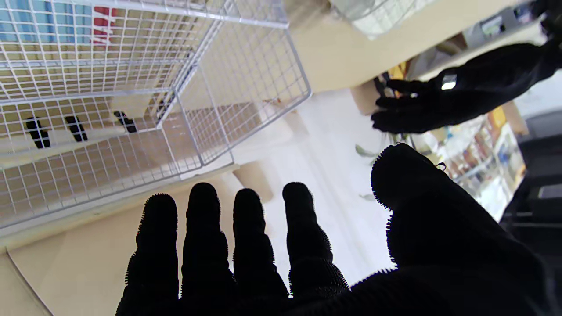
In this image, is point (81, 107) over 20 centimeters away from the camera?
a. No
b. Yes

b.

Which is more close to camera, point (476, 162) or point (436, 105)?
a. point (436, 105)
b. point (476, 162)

a.

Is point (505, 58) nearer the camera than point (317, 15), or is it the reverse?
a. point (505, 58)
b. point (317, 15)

a.

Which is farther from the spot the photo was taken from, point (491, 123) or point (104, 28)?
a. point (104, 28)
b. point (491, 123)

b.

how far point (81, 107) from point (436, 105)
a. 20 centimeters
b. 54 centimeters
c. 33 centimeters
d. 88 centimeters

b.

